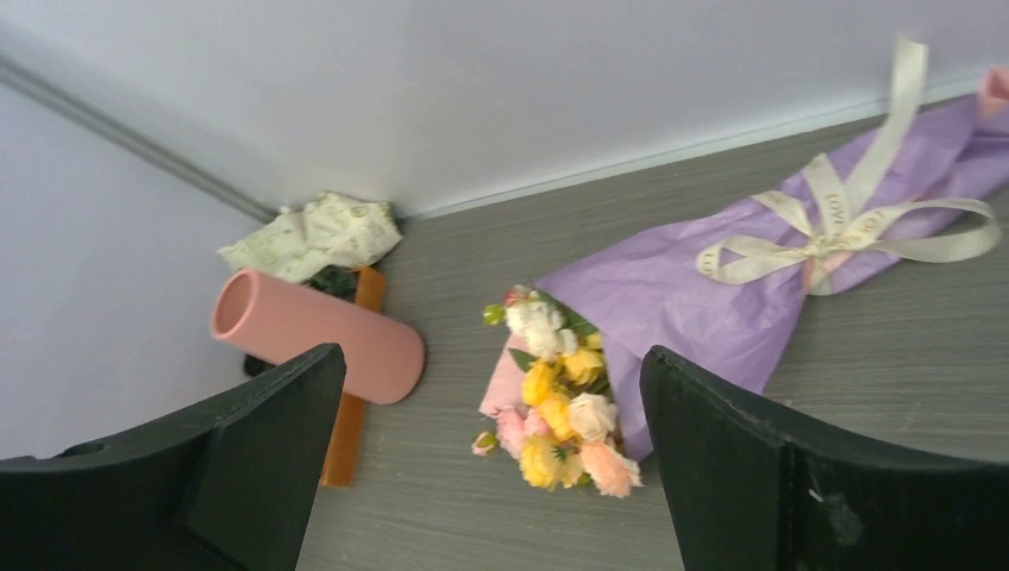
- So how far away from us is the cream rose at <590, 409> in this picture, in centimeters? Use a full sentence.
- The estimated depth of the cream rose at <590, 409> from the camera is 46.3 centimeters.
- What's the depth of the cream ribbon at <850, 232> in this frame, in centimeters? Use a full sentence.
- The cream ribbon at <850, 232> is at a depth of 44.9 centimeters.
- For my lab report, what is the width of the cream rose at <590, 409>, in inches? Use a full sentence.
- Side to side, the width of the cream rose at <590, 409> is about 1.6 inches.
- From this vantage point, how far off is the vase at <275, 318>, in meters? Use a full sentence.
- The distance between the lens and the vase at <275, 318> is 0.576 meters.
